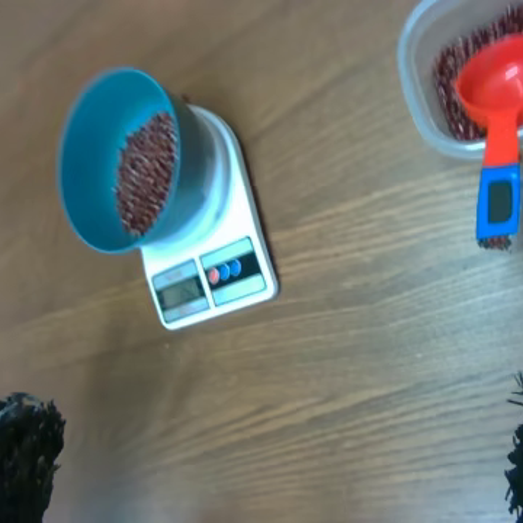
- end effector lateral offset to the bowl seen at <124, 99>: Left by 0.168 m
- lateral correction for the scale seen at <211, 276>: Left
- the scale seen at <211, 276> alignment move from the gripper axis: Left by 0.084 m, down by 0.142 m
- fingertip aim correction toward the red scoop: Right by 0.147 m, up by 0.050 m
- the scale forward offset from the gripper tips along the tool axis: 0.353 m
